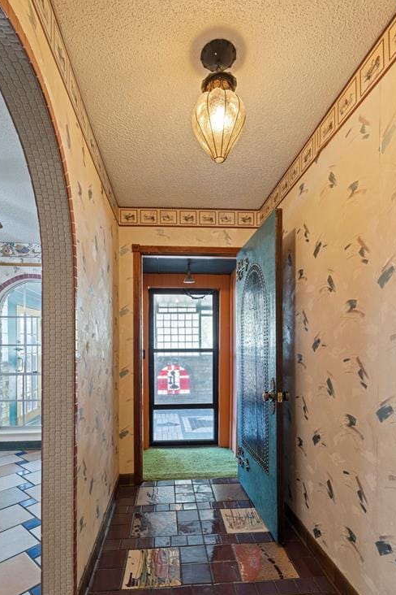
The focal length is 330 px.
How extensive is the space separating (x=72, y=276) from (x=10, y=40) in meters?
0.81

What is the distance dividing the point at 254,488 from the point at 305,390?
0.95 meters

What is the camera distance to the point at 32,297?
4151 mm

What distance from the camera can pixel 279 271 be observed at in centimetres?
202

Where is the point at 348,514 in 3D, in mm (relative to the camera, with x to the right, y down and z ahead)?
(671, 964, 1487)

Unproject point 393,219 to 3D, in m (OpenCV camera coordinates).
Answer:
(0.72, -0.29, 1.22)

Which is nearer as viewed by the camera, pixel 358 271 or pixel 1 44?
pixel 1 44

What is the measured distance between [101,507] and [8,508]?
3.04 ft

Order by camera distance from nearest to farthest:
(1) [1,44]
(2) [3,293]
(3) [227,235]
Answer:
(1) [1,44] < (3) [227,235] < (2) [3,293]

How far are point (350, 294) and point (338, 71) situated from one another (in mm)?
953

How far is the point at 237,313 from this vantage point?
3.07 meters

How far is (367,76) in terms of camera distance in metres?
1.36

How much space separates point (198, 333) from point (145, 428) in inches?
53.2

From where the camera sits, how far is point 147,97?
1550 millimetres

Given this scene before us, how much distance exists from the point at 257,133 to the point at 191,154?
1.37ft

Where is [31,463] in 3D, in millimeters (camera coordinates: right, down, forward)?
(-1661, 1653, 3316)

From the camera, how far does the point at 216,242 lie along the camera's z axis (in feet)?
9.65

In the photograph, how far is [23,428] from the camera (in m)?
3.87

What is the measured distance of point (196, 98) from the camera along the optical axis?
1.56 meters

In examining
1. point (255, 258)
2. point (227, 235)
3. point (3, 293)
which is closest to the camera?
point (255, 258)

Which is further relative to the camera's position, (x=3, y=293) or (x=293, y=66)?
(x=3, y=293)

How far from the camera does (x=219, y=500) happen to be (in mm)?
2512

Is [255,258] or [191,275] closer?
[255,258]
